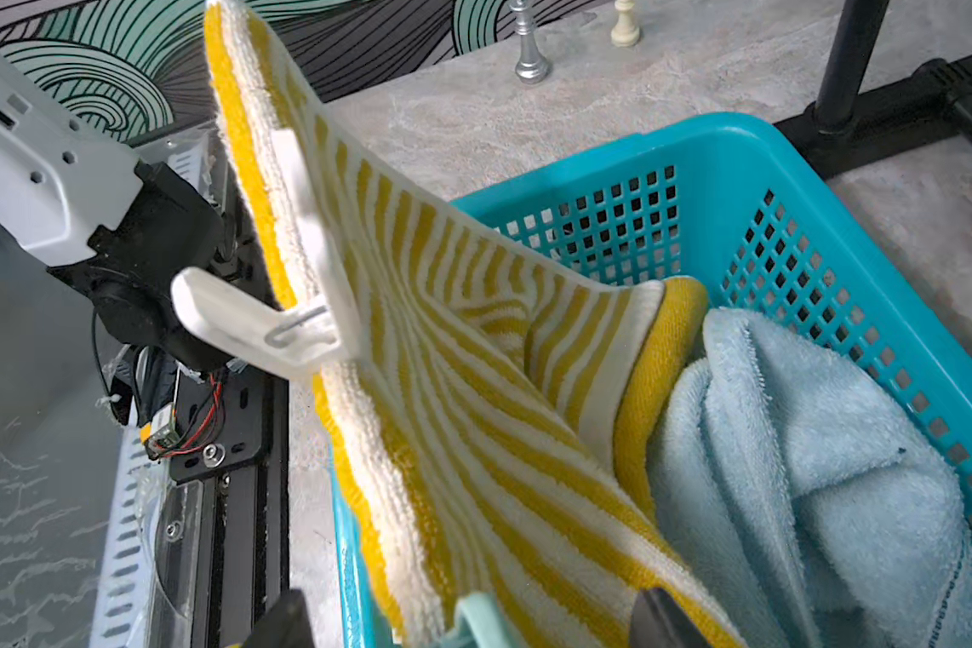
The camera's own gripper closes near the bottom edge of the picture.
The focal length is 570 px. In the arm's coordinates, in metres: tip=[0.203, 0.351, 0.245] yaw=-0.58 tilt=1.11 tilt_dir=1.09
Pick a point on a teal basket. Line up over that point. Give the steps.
Teal basket: at (775, 205)
Going straight down, the gripper lands at: (461, 622)
Offset right in the image ~ 0.141 m
Offset up in the image ~ 0.202 m
Image right, in the arm's axes = (cos(yaw), sin(yaw)) = (cos(-0.58), sin(-0.58)) = (0.836, -0.548)
Image up, in the arm's axes = (-sin(yaw), cos(yaw)) = (0.548, 0.836)
Move = offset right * image right + offset up * image up = 0.141 * (0.836, -0.548) + 0.202 * (0.548, 0.836) = (0.229, 0.092) m
Target = tip + move = (0.203, 0.351) + (0.229, 0.092) = (0.432, 0.443) m
Length of the move = sqrt(0.229**2 + 0.092**2) = 0.247 m
Already lined up (within 0.02 m)? 0.247 >= 0.02, so no
